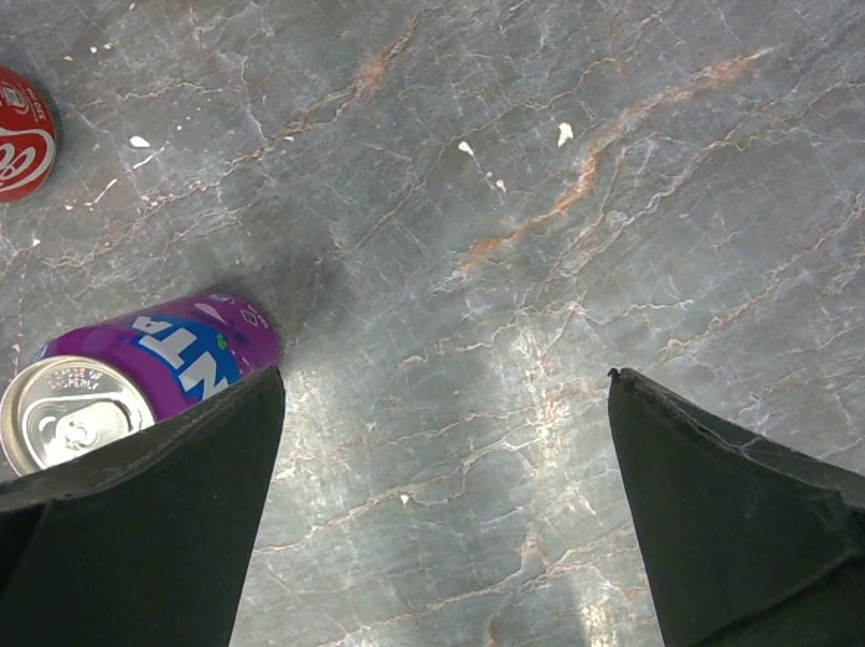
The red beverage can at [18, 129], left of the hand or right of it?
Left.
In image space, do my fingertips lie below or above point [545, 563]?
Above.
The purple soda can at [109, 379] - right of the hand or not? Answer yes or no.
No.
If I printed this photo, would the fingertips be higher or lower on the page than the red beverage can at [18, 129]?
Lower.
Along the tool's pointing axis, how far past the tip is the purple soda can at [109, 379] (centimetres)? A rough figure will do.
About 2 cm.
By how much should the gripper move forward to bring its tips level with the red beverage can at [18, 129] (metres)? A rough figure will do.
About 0.14 m.
